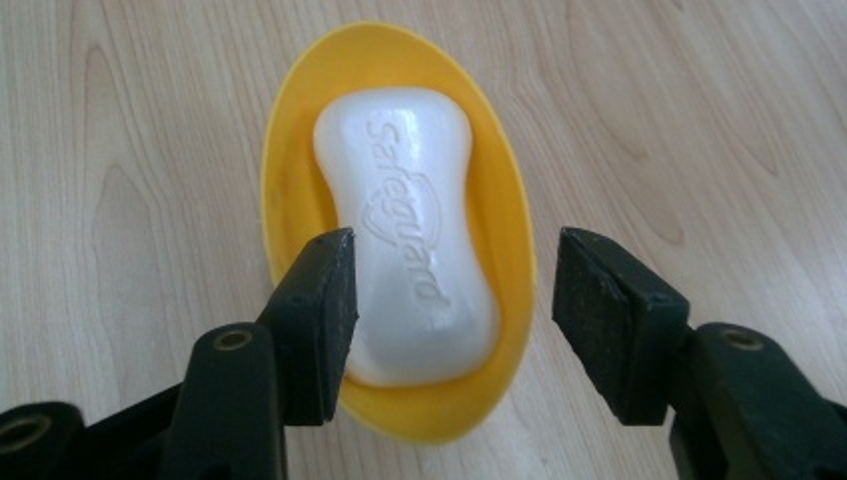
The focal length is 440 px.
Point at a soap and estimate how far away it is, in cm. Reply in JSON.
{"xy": [410, 219], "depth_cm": 12.2}
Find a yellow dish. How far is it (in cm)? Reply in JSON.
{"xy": [290, 181], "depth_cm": 14.0}
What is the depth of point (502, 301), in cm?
12.9
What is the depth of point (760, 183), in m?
0.20
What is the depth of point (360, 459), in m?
0.16
